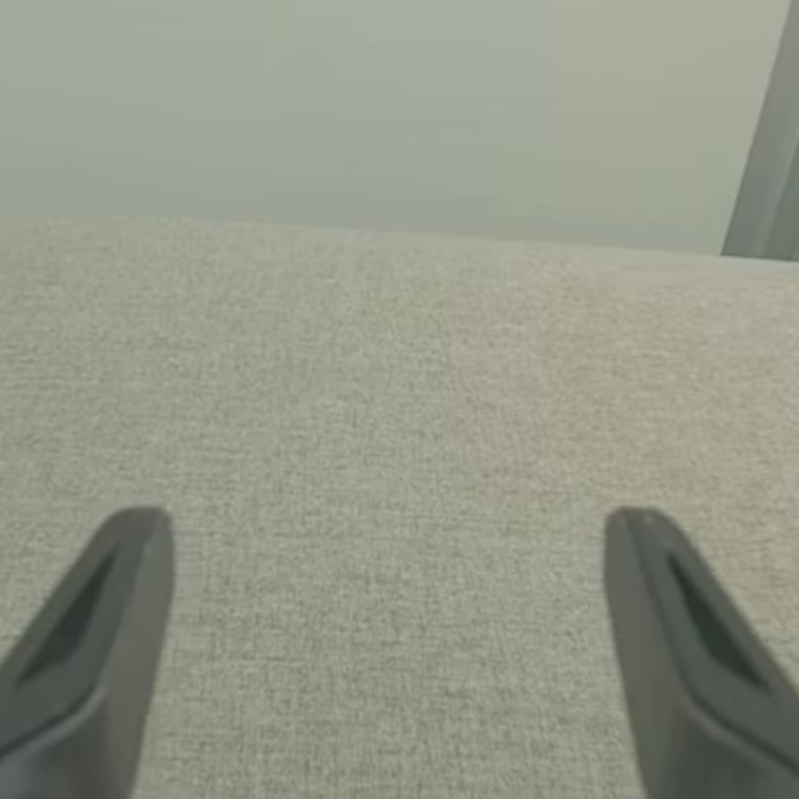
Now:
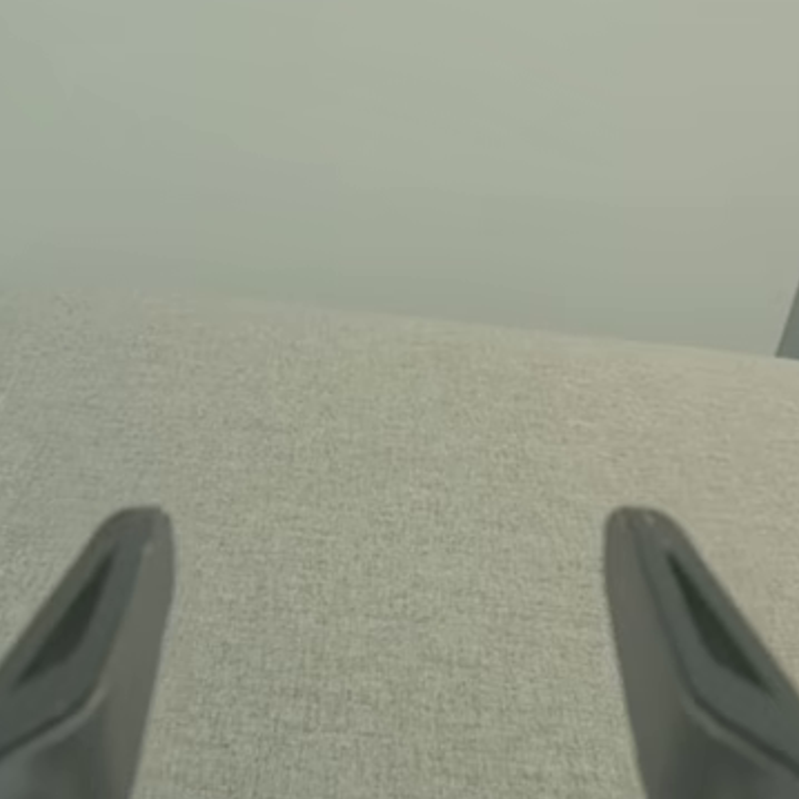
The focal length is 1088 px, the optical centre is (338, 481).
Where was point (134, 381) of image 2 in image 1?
[31, 304]
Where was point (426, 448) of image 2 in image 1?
[343, 358]
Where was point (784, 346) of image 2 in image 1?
[731, 235]
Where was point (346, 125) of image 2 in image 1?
[263, 36]
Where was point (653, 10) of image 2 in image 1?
out of view
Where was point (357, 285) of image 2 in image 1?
[285, 207]
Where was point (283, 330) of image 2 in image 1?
[194, 245]
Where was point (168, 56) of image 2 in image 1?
out of view
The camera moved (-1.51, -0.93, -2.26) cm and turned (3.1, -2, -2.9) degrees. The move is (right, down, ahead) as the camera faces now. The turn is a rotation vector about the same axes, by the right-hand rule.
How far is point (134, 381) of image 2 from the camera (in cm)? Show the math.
Match in image 1: (31, 304)
Lens distortion: small
With the camera's turn undone = (31, 304) rotated by (-3.1, 2, 2.9) degrees = (81, 351)
Disparity in x = 81 - 134 = -53 px
Pixels from centre = 81 - 338 = -257 px
Depth = (focal length * move right - pixels from centre * move ahead) / disparity = (1088 * (-1.51) - (-257) * (-2.26)) / (-53) = (-1642.88 - 580.82) / (-53) = -2223.7 / (-53) = 42.0 cm
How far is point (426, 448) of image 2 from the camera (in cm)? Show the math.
Match in image 1: (343, 358)
Lens distortion: small
With the camera's turn undone = (343, 358) rotated by (-3.1, 2, 2.9) degrees = (386, 419)
Disparity in x = 386 - 426 = -40 px
Pixels from centre = 386 - 338 = 48 px
Depth = (focal length * move right - pixels from centre * move ahead) / disparity = (1088 * (-1.51) - 48 * (-2.26)) / (-40) = (-1642.88 - (-108.48)) / (-40) = -1534.4 / (-40) = 38.4 cm
